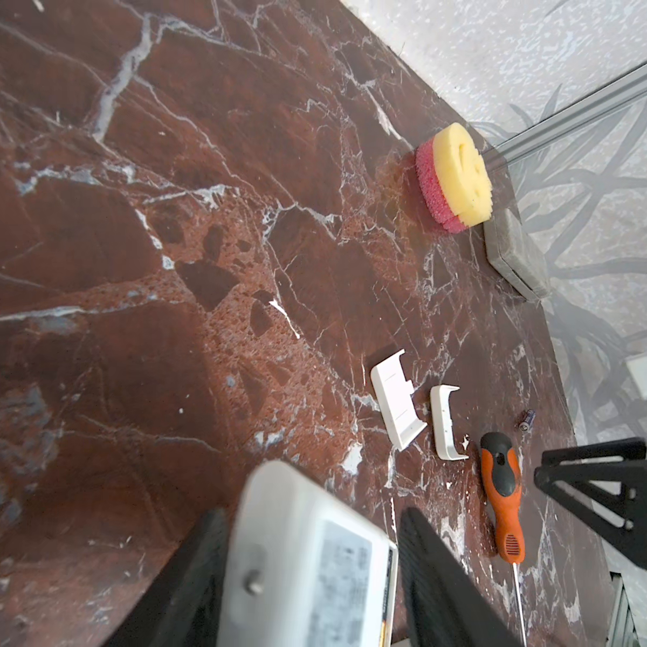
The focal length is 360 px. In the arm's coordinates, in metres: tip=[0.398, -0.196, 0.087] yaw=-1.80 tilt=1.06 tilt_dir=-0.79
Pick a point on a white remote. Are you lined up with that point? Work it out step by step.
White remote: pixel (303, 577)
Going straight down, the gripper lands at: (311, 532)
Offset right in the picture ≈ -0.008 m
Offset up in the picture ≈ -0.007 m
Picture right, in the arm's axes = (cos(yaw), sin(yaw)) = (cos(-1.80), sin(-1.80)) = (-0.227, -0.974)
Picture up, in the arm's axes = (-sin(yaw), cos(yaw)) = (0.974, -0.227)
Move = offset right · picture right + offset up · picture up = -0.008 · (-0.227, -0.974) + (-0.007) · (0.974, -0.227) = (-0.005, 0.009) m
Goal = tip + move = (0.398, -0.196) + (-0.005, 0.009) = (0.393, -0.187) m
Length of the move = √((-0.005)² + 0.009²) = 0.010 m
Lined up (within 0.02 m)? 0.010 < 0.02, so yes
